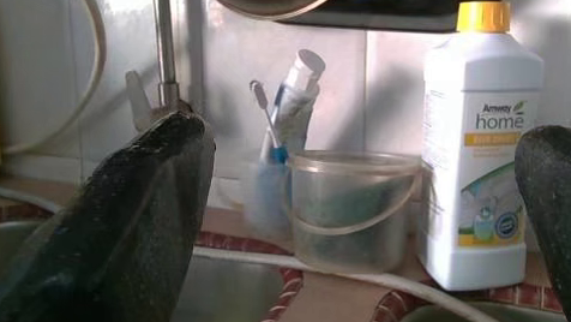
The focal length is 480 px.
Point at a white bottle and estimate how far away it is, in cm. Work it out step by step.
Position in the image: (484, 79)
Edge pixels: (476, 288), (486, 2)
Size in pixels = √((486 − 476)² + (288 − 2)²) = 286 px
Real size ≈ 22.1 cm
Distance = focal length × real size / size in pixels = 480 × 22.1 / 286 = 37.1 cm
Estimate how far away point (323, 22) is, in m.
0.475
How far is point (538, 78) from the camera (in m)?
0.359
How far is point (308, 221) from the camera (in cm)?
39.6
